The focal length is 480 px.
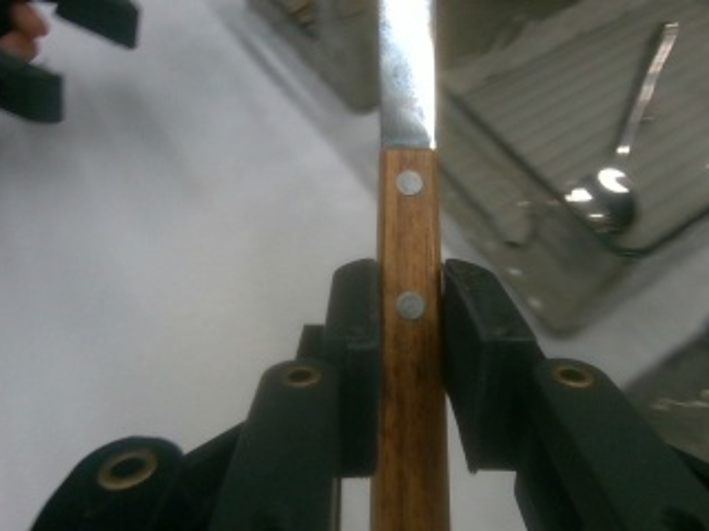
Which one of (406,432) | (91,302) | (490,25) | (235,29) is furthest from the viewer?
(235,29)

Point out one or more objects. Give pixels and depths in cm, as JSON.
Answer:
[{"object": "wooden-handled steel knife", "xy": [408, 222], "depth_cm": 9.1}]

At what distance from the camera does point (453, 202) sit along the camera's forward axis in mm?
228

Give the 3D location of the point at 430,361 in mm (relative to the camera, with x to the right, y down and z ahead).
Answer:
(14, 17, 85)

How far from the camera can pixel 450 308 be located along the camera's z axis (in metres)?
0.09

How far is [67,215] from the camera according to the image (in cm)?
26.7

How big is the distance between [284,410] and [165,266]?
20.6cm

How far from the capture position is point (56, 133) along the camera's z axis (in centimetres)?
29.9

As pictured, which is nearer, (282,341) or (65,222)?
(282,341)

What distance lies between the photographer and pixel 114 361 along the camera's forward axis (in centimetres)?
22.3

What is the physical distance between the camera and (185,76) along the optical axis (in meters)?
0.32

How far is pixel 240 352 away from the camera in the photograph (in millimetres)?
220

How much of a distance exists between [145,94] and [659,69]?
0.32 meters

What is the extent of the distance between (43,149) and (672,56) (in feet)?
1.27

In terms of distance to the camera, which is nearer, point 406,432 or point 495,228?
point 406,432

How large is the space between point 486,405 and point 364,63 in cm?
22.7

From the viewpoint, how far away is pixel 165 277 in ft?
0.80

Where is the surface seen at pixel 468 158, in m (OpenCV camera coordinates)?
(0.051, -0.048, 0.214)
